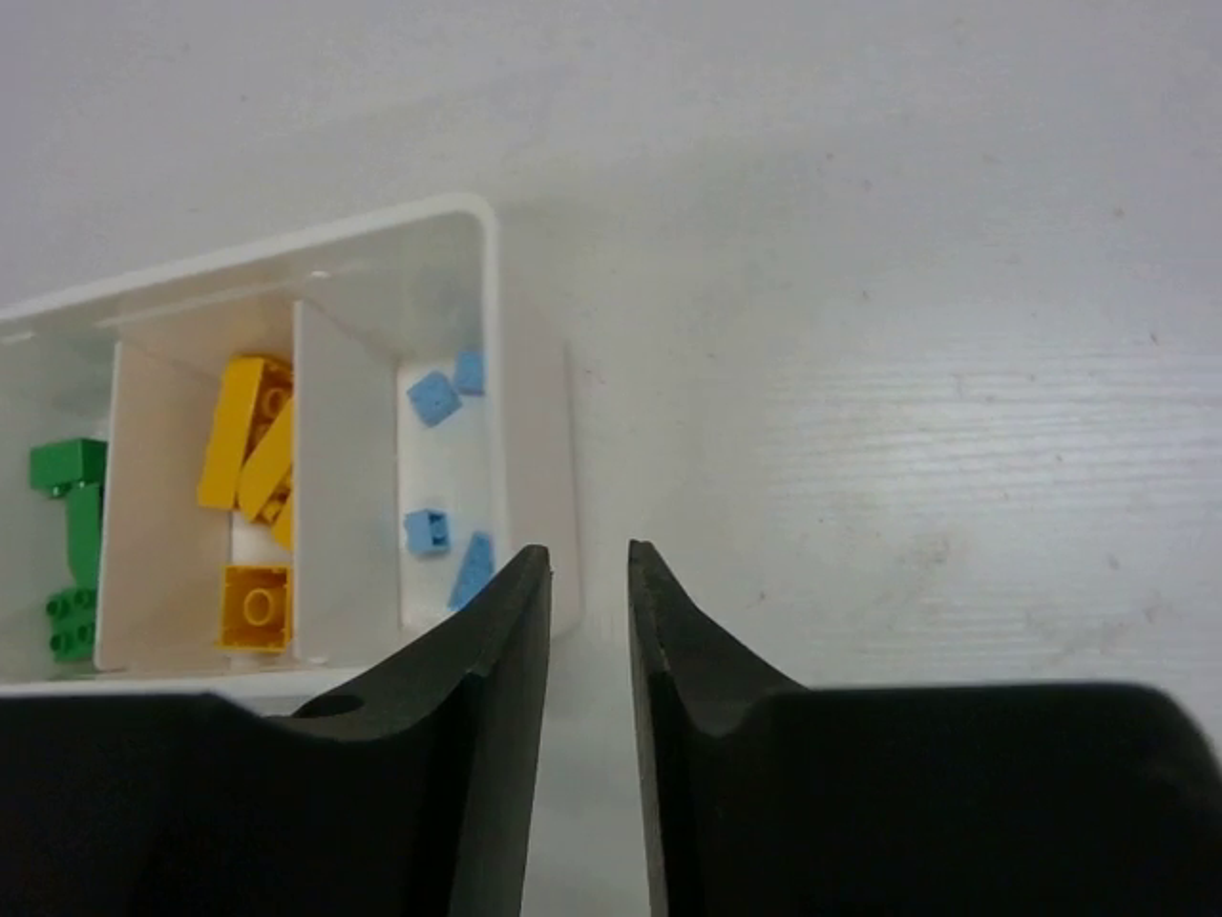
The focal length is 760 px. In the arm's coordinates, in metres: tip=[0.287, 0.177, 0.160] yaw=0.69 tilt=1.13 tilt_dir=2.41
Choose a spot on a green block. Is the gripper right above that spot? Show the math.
Green block: pixel (69, 463)
Spot straight below the gripper: (714, 599)
Gap right in the image ≈ -0.280 m
Gap up in the image ≈ 0.064 m
Image right, in the arm's axes = (cos(yaw), sin(yaw)) = (cos(0.69), sin(0.69)) = (0.771, 0.637)
Image up, in the arm's axes = (-sin(yaw), cos(yaw)) = (-0.637, 0.771)
Move = gap right · image right + gap up · image up = -0.280 · (0.771, 0.637) + 0.064 · (-0.637, 0.771) = (-0.257, -0.129) m
Target = tip + move = (0.287, 0.177) + (-0.257, -0.129) = (0.030, 0.048) m
Length of the move = √((-0.257)² + (-0.129)²) = 0.288 m
Lined up (within 0.02 m)? 0.288 ≥ 0.02, so no
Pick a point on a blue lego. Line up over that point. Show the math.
Blue lego: pixel (434, 400)
Spot straight below the gripper: (714, 599)
Gap right in the image ≈ -0.110 m
Gap up in the image ≈ 0.083 m
Image right, in the arm's axes = (cos(yaw), sin(yaw)) = (cos(0.69), sin(0.69)) = (0.771, 0.637)
Image up, in the arm's axes = (-sin(yaw), cos(yaw)) = (-0.637, 0.771)
Move = gap right · image right + gap up · image up = -0.110 · (0.771, 0.637) + 0.083 · (-0.637, 0.771) = (-0.138, -0.006) m
Target = tip + move = (0.287, 0.177) + (-0.138, -0.006) = (0.149, 0.171) m
Length of the move = √((-0.138)² + (-0.006)²) = 0.138 m
Lined up to begin with (within 0.02 m)? 0.138 ≥ 0.02, so no
